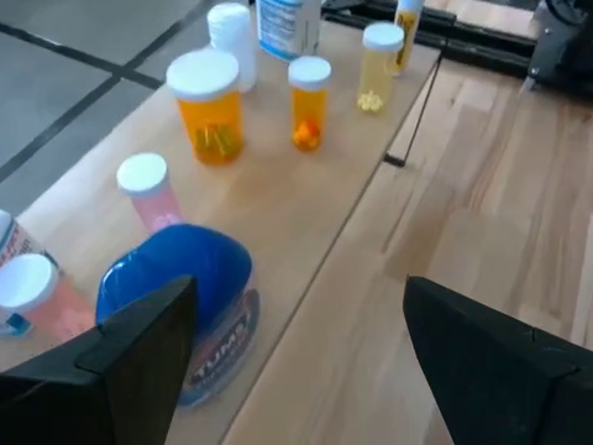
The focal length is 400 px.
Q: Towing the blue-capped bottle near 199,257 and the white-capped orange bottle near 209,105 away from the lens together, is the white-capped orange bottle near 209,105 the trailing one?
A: No.
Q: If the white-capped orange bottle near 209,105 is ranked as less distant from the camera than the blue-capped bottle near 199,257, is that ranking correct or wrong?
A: Wrong.
